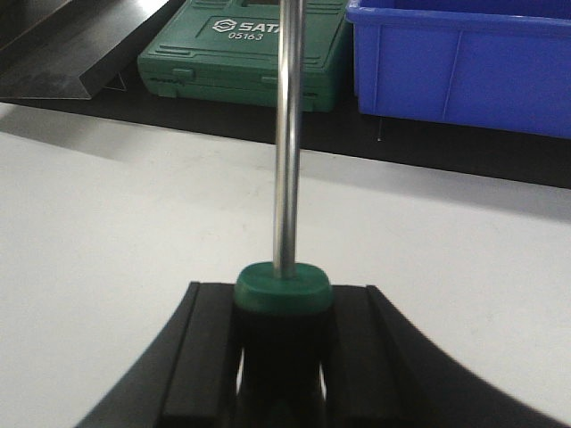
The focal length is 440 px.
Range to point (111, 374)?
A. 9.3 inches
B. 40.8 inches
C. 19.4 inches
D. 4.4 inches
C
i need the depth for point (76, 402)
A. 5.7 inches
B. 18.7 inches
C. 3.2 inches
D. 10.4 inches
B
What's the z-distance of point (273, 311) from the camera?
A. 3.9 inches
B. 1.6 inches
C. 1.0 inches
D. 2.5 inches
A
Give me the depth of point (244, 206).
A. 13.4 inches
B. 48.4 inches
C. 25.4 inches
C
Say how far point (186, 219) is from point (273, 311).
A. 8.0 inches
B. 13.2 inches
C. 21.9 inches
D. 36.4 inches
C
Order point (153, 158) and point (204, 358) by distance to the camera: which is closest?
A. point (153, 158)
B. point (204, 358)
B
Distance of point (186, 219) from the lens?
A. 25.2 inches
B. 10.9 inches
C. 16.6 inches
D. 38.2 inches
A
